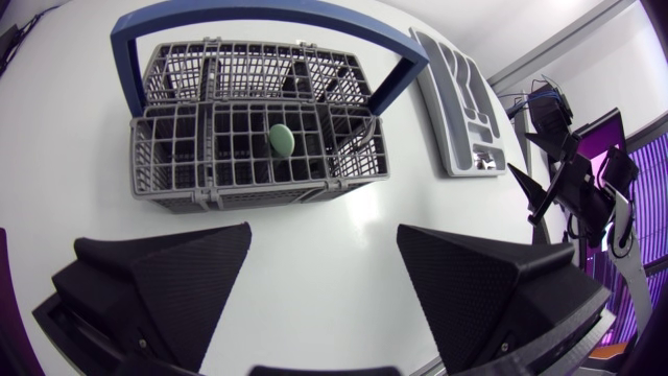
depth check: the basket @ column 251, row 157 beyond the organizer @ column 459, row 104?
No
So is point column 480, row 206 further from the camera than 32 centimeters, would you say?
Yes
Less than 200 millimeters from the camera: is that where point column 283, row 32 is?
No
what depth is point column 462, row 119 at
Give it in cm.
I'd estimate 43.9 centimeters.
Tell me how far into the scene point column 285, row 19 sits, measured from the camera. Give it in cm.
That's 10.0 centimeters.
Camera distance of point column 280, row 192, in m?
Maybe 0.203 meters.
